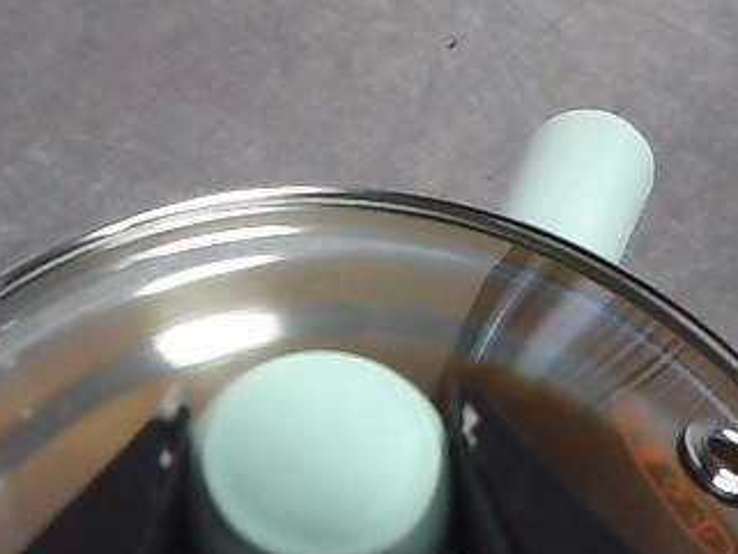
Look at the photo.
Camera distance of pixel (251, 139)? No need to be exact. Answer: 43 cm
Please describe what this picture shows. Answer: A gripper's two black fingers are on either side of the mint green knob of a clear glass lid with a metal rim, with a mint green handle sticking out beyond it over a grey surface.
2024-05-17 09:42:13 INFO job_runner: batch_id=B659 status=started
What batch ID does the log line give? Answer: B659
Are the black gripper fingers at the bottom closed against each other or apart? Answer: They are apart.
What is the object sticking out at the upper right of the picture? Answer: It is a pale mint green handle.
